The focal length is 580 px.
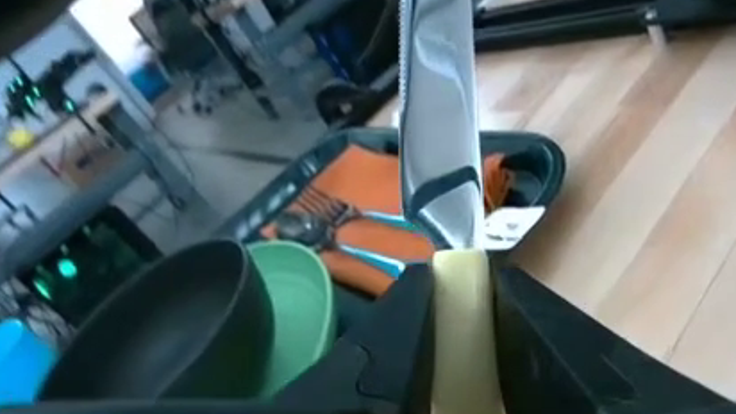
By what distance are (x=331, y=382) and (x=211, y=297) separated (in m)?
0.357

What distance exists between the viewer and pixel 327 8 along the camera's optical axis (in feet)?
10.429

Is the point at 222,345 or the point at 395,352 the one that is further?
the point at 222,345

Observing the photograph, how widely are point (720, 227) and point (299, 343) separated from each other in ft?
0.856

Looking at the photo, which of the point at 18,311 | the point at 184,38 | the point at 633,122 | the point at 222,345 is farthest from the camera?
the point at 184,38

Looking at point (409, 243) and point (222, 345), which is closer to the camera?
point (222, 345)

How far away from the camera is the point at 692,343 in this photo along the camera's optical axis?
0.796 feet

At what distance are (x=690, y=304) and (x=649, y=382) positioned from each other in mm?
231

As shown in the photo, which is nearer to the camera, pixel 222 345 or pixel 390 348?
pixel 390 348

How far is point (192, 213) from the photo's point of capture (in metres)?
3.447

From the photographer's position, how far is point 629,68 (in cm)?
44.2

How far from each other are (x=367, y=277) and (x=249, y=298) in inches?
4.14

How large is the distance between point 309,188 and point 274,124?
348.4 cm

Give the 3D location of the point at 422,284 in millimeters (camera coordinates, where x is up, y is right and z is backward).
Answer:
(-13, 9, -95)

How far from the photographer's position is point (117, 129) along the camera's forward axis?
3357 millimetres

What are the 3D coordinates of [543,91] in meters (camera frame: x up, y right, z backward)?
(0.101, 0.154, -0.493)

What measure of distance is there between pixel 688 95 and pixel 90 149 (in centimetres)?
349.6

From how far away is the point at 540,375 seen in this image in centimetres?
7.7

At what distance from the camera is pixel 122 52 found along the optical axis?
451.2cm

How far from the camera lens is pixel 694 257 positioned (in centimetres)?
27.5

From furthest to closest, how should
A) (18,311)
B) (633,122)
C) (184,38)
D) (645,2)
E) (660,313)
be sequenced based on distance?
(184,38), (18,311), (645,2), (633,122), (660,313)

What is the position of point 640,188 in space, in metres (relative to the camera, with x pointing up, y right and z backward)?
(0.011, 0.164, -0.335)

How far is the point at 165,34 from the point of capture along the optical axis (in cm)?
439.9
